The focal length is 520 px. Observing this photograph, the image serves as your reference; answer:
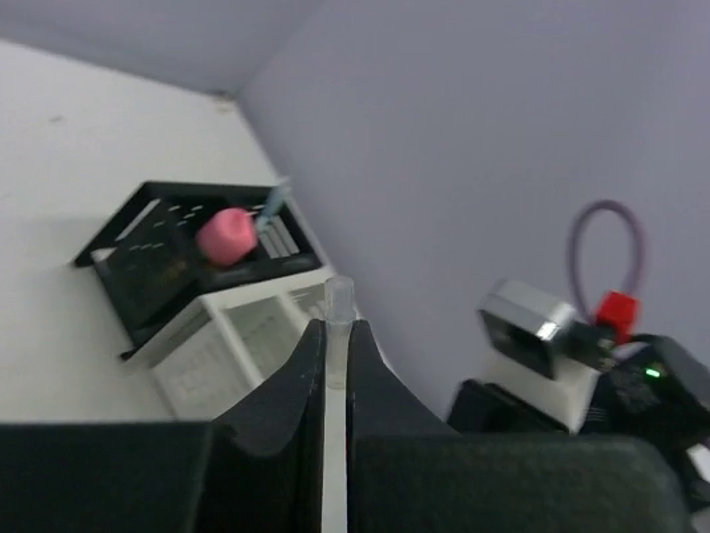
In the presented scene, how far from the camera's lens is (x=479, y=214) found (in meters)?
0.775

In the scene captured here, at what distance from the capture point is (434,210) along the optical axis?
809 mm

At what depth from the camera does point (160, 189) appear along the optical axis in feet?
1.434

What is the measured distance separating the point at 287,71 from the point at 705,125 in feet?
2.123

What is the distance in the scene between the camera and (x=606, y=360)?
23.0cm

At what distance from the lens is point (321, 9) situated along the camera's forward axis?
0.877 meters

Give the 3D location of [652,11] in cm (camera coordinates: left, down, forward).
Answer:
(-37.8, -32.5, 64.8)

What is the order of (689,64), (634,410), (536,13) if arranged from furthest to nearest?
(536,13) → (689,64) → (634,410)

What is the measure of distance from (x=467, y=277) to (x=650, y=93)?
0.345m

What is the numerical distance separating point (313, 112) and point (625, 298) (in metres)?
0.744

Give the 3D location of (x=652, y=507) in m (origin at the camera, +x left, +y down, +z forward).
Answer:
(-0.019, 0.015, 0.032)

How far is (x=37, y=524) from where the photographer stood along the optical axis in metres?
0.031

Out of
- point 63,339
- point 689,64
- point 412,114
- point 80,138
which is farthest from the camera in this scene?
point 412,114

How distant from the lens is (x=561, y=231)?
0.721 m

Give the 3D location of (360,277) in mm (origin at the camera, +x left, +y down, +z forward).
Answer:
(-10, 18, 877)

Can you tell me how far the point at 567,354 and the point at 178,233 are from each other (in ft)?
1.020

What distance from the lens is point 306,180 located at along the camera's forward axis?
915 millimetres

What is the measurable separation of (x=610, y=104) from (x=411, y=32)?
0.319 m

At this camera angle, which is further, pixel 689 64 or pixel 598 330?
pixel 689 64

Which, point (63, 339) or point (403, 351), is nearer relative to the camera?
point (63, 339)

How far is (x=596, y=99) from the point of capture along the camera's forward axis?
687mm

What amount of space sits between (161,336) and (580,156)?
58.0cm

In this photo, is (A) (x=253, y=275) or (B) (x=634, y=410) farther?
(A) (x=253, y=275)
